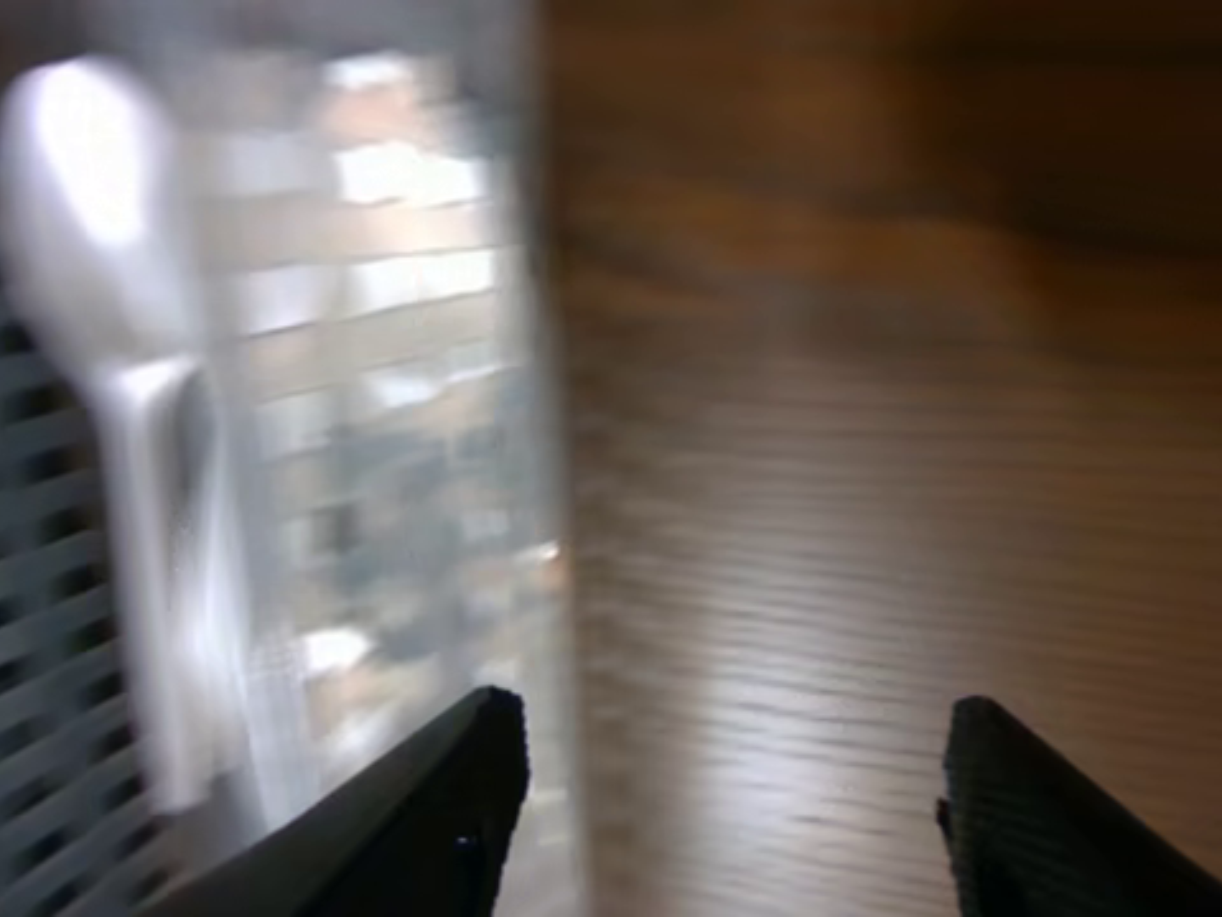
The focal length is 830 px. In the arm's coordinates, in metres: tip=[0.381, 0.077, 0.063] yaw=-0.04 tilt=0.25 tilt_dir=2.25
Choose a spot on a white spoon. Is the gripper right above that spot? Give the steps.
White spoon: at (85, 141)
Spot straight below the gripper: (793, 540)
Error right in the image ≈ -0.138 m
Error up in the image ≈ 0.077 m
Image right, in the arm's axes = (cos(yaw), sin(yaw)) = (cos(-0.04), sin(-0.04)) = (0.999, -0.040)
Image up, in the arm's axes = (-sin(yaw), cos(yaw)) = (0.040, 0.999)
Move = error right × image right + error up × image up = -0.138 × (0.999, -0.040) + 0.077 × (0.040, 0.999) = (-0.135, 0.082) m
Goal = tip + move = (0.381, 0.077) + (-0.135, 0.082) = (0.246, 0.159) m
Length of the move = √((-0.135)² + 0.082²) = 0.158 m
Lined up (within 0.02 m)? 0.158 ≥ 0.02, so no
